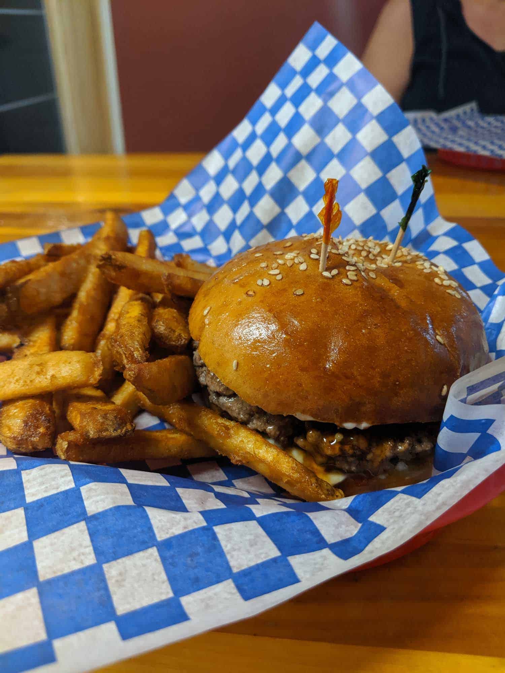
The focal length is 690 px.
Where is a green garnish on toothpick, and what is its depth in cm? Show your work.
Pixel: (410, 210)
Endpoints: (389, 263), (425, 166)
Size in pixels = sqrt((425 - 389)**2 + (263 - 166)**2) = 103 px
Actual size ~ 3.9 cm
Depth = focal length * actual size / size in pixels = 690 * 3.9 / 103 = 26.1 cm
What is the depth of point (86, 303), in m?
0.317
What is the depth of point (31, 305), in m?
0.303
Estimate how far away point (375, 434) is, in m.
0.261
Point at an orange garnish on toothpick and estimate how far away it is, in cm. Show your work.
Pixel: (328, 218)
Endpoints: (323, 270), (333, 177)
Size in pixels = sqrt((333 - 323)**2 + (270 - 177)**2) = 94 px
Actual size ~ 3.4 cm
Depth = focal length * actual size / size in pixels = 690 * 3.4 / 94 = 25.0 cm
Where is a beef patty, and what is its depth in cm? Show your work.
Pixel: (322, 434)
Endpoints: (207, 398), (425, 455)
Size in pixels = sqrt((425 - 207)**2 + (455 - 398)**2) = 225 px
Actual size ~ 8.6 cm
Depth = focal length * actual size / size in pixels = 690 * 8.6 / 225 = 26.4 cm
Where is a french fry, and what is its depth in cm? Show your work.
Pixel: (245, 449)
Endpoints: (140, 394), (340, 497)
Size in pixels = sqrt((340 - 140)**2 + (497 - 394)**2) = 225 px
Actual size ~ 8.4 cm
Depth = focal length * actual size / size in pixels = 690 * 8.4 / 225 = 25.8 cm
